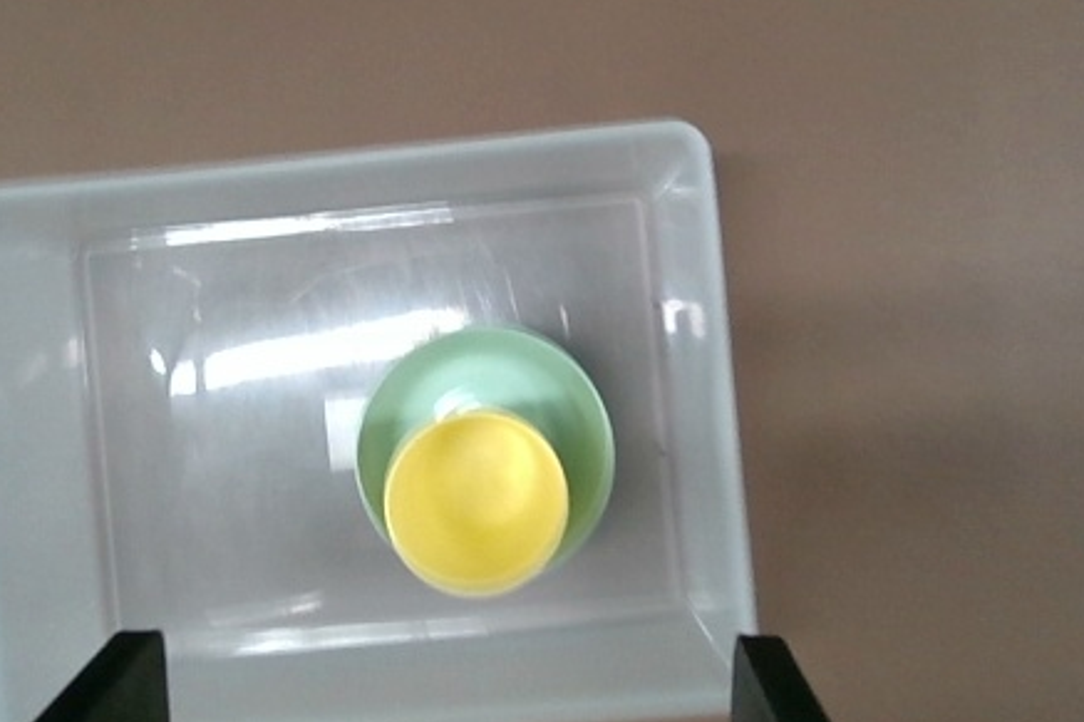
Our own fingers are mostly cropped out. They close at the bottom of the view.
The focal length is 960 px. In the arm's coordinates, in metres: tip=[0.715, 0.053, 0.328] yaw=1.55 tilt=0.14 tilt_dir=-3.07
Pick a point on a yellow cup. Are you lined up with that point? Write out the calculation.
Yellow cup: at (479, 492)
Spot straight below the gripper: (496, 511)
Gap right in the image: about -0.007 m
Gap up in the image: about 0.008 m
Image right, in the arm's axes = (cos(yaw), sin(yaw)) = (cos(1.55), sin(1.55)) = (0.021, 1.000)
Image up, in the arm's axes = (-sin(yaw), cos(yaw)) = (-1.000, 0.021)
Move = gap right * image right + gap up * image up = -0.007 * (0.021, 1.000) + 0.008 * (-1.000, 0.021) = (-0.008, -0.007) m
Goal = tip + move = (0.715, 0.053) + (-0.008, -0.007) = (0.707, 0.046) m
Distance to move = sqrt((-0.008)^2 + (-0.007)^2) = 0.011 m
Lined up (within 0.02 m)? 0.011 < 0.02, so yes
